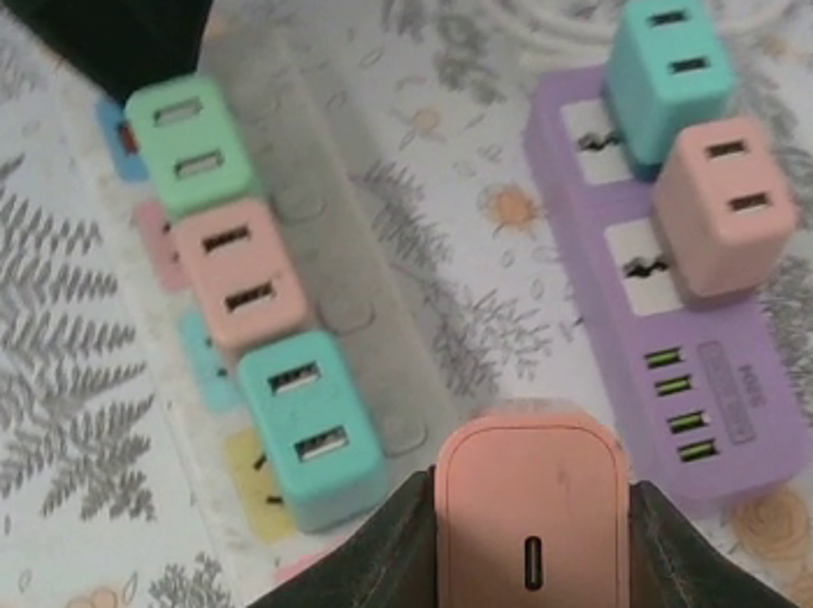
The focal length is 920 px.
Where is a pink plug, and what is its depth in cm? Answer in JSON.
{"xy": [723, 203], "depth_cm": 25.4}
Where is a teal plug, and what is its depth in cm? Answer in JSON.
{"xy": [317, 432], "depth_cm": 21.8}
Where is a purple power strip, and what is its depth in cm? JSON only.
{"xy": [723, 435], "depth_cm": 27.9}
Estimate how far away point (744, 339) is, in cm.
29.1
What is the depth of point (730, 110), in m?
0.361
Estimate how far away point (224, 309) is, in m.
0.228
